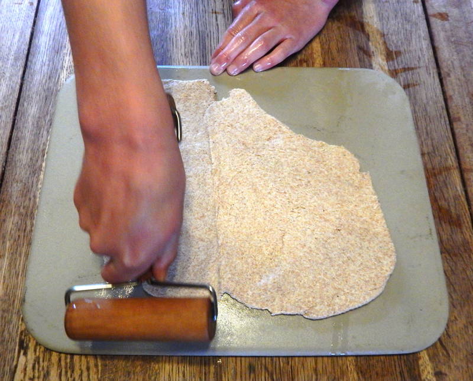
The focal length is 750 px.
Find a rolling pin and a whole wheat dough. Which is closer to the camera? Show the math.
Rolling pin: pixel (141, 316), depth ≈ 57.1 cm
Whole wheat dough: pixel (275, 212), depth ≈ 66.4 cm
Comparison: 57.1 < 66.4
Answer: rolling pin
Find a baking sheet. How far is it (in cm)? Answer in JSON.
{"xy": [242, 327], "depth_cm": 62.4}
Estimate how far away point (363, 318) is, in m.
0.63
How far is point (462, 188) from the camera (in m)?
0.71
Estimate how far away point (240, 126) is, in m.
0.71
